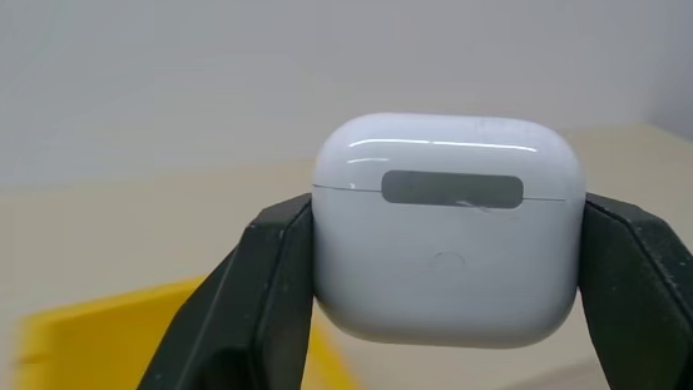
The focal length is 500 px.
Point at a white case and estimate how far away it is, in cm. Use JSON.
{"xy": [449, 215], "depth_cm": 8.6}
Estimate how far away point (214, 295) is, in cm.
6.7
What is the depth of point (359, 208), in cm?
8.7
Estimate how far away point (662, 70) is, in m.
0.817
